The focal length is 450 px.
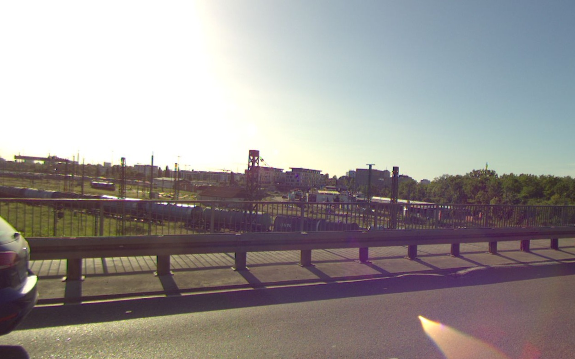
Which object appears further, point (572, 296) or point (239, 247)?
point (239, 247)

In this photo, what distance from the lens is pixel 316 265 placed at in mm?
8319

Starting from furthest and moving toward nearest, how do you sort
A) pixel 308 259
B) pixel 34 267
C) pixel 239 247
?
pixel 308 259 → pixel 239 247 → pixel 34 267

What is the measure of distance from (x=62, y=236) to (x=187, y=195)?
6.38 metres

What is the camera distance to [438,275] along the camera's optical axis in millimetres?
8212

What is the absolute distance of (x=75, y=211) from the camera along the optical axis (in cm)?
421

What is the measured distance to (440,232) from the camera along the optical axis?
9816 millimetres

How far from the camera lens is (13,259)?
12.5 ft

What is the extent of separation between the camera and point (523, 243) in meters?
11.5

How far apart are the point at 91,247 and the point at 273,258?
496cm

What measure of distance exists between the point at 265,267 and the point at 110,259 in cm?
410

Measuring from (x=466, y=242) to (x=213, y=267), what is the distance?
7183mm

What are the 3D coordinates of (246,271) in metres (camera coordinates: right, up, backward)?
(-0.70, -1.55, -7.85)

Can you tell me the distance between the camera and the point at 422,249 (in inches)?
410

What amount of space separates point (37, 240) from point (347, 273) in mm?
5426

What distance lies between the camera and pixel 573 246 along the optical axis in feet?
39.4

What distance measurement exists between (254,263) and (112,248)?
4.28 m

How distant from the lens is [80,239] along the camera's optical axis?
4.06 metres

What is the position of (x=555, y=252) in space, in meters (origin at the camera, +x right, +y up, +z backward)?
(6.88, -1.78, -11.04)

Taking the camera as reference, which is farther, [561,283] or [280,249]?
[280,249]

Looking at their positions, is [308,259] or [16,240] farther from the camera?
[308,259]

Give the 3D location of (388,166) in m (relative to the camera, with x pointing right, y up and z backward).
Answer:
(8.26, 1.04, -36.02)

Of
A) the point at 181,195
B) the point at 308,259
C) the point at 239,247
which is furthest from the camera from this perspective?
the point at 181,195
